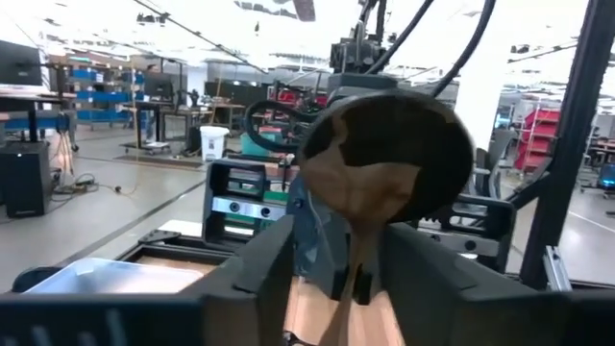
Aligning the TCP with the gold-brown spoon at (390, 153) requires a shift to the right.
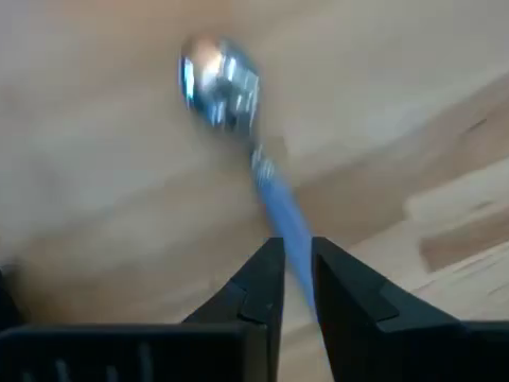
Aligning the TCP with the lavender-handled spoon at (244, 126) requires a shift to the left.
